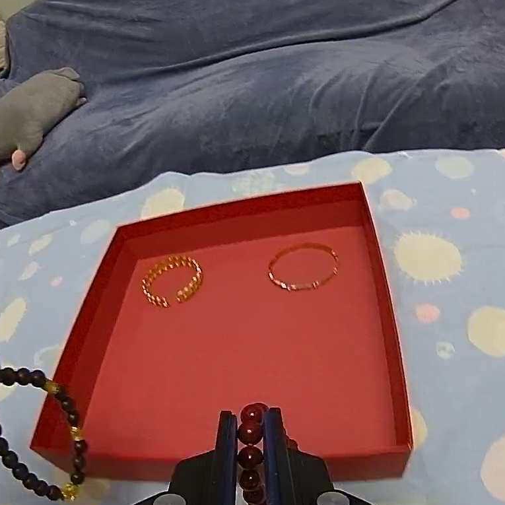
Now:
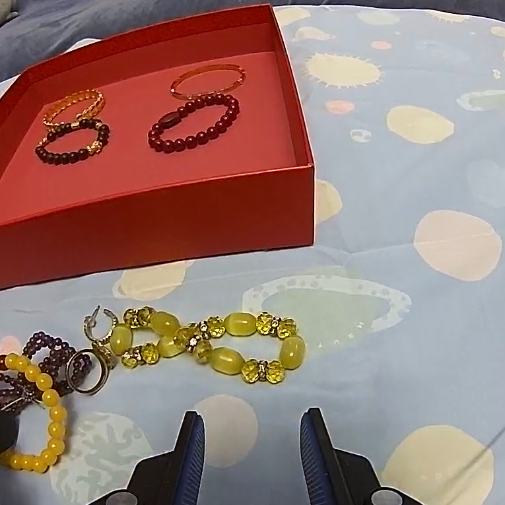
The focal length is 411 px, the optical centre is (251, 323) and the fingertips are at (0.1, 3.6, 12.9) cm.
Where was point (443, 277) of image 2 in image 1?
[499, 503]
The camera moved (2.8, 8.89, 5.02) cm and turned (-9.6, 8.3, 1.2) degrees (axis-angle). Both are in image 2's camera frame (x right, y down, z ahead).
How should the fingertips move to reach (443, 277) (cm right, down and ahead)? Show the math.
Match in image 1: (499, 503)
Lens distortion: too large to triangulate
Depth by eye ≈ 17.6 cm
Right of the camera ≈ 9.0 cm
Down from the camera ≈ -2.2 cm
From the fingertips = (right, down, depth) - fingertips = (9.0, -2.2, 17.6) - (0.1, 3.6, 12.9) = (8.9, -5.8, 4.7) cm
Would closing now pinch that exact spot? no
